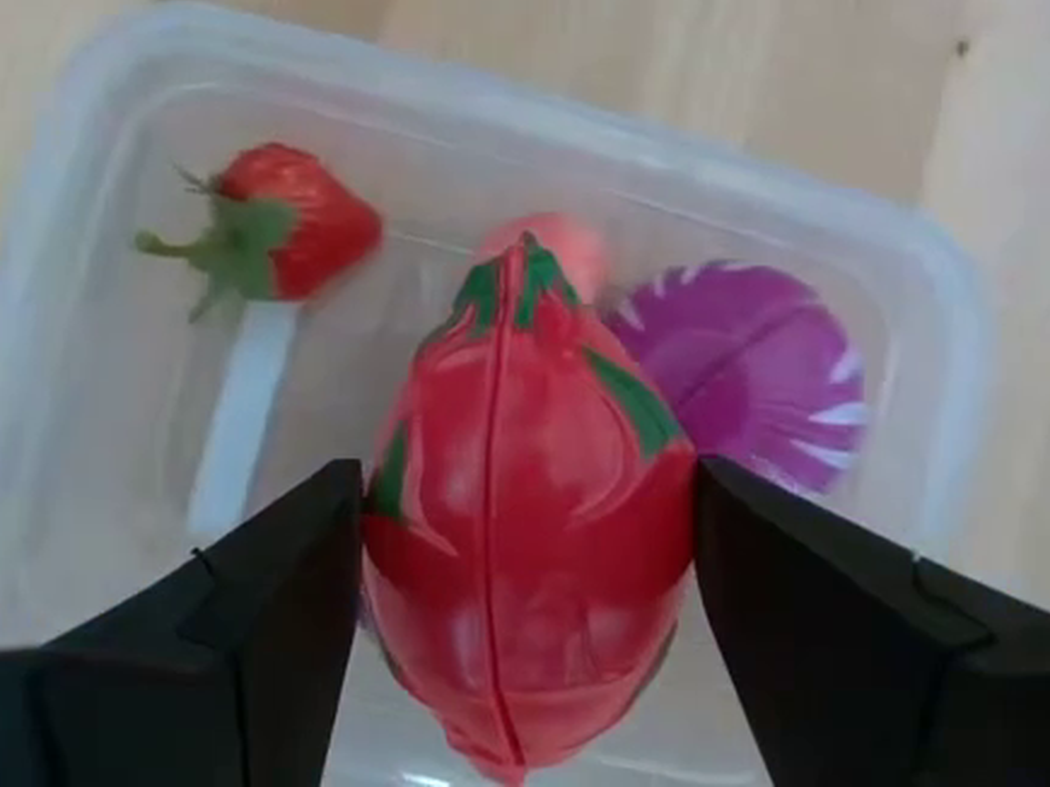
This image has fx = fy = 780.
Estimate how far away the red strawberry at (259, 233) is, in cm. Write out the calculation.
Physical size ≈ 3.0 cm
Edges: (215, 177), (308, 295)
Size in the image = √((308 - 215)² + (295 - 177)²) = 150 px
Distance = focal length · physical size / size in the image = 780 · 3.0 / 150 = 15.6 cm
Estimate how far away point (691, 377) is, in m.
0.144
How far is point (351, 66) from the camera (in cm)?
17.0
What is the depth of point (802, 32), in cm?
19.4
